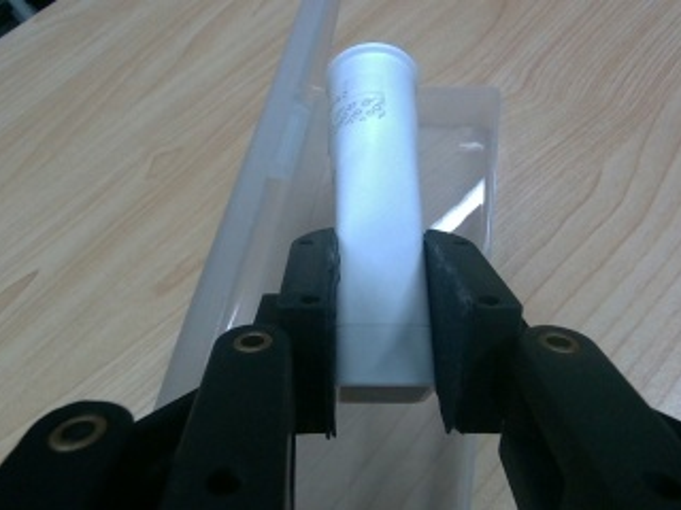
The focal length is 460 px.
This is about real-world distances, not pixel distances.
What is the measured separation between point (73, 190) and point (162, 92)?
0.068 meters

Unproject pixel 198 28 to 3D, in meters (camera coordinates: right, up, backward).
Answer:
(-0.081, 0.130, -0.263)

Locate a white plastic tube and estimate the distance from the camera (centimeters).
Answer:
(373,200), 10.4 centimeters

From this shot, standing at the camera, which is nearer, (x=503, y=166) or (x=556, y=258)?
(x=556, y=258)

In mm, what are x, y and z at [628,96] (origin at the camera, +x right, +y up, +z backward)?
(116, 64, -185)

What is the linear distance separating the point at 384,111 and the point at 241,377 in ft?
0.260

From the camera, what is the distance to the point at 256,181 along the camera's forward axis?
3.53 inches

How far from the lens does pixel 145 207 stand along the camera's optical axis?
207 mm

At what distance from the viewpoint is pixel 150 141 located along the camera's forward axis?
0.743ft

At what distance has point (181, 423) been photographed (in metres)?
0.070

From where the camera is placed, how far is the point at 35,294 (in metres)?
0.196

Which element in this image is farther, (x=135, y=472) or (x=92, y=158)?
(x=92, y=158)

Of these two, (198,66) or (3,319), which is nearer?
(3,319)

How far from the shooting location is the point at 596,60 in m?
0.197

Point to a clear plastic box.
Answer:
(460, 149)

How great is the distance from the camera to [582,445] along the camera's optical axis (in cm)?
5.3

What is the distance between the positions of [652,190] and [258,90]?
0.175 meters

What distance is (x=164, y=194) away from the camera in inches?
8.20

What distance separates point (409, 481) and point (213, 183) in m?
0.143
